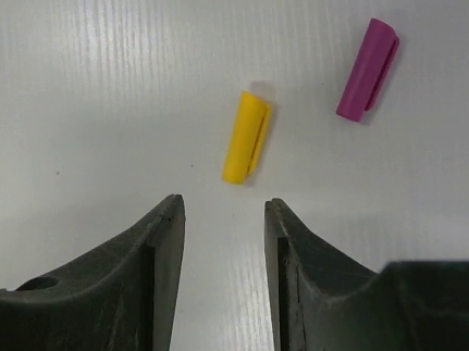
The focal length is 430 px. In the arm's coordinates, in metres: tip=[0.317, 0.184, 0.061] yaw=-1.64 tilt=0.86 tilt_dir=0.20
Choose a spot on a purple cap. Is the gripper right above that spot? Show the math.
Purple cap: at (367, 70)
Going straight down, the gripper lands at: (267, 182)
Gap right in the picture ≈ 0.044 m
Gap up in the picture ≈ 0.049 m
Picture right, in the arm's axes = (cos(yaw), sin(yaw)) = (cos(-1.64), sin(-1.64)) = (-0.069, -0.998)
Picture up, in the arm's axes = (-sin(yaw), cos(yaw)) = (0.998, -0.069)
Move = gap right × picture right + gap up × picture up = 0.044 × (-0.069, -0.998) + 0.049 × (0.998, -0.069) = (0.046, -0.047) m
New position = tip + move = (0.317, 0.184) + (0.046, -0.047) = (0.363, 0.137) m
Length of the move = √(0.046² + (-0.047)²) = 0.066 m
Lined up (within 0.02 m)? 0.066 ≥ 0.02, so no
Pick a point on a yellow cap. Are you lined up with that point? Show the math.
Yellow cap: at (246, 136)
Going straight down, the gripper lands at: (267, 182)
Gap right in the picture ≈ -0.009 m
Gap up in the picture ≈ 0.021 m
Picture right, in the arm's axes = (cos(yaw), sin(yaw)) = (cos(-1.64), sin(-1.64)) = (-0.069, -0.998)
Picture up, in the arm's axes = (-sin(yaw), cos(yaw)) = (0.998, -0.069)
Move = gap right × picture right + gap up × picture up = -0.009 × (-0.069, -0.998) + 0.021 × (0.998, -0.069) = (0.022, 0.008) m
New position = tip + move = (0.317, 0.184) + (0.022, 0.008) = (0.339, 0.192) m
Length of the move = √(0.022² + 0.008²) = 0.023 m
Lined up (within 0.02 m)? 0.023 ≥ 0.02, so no
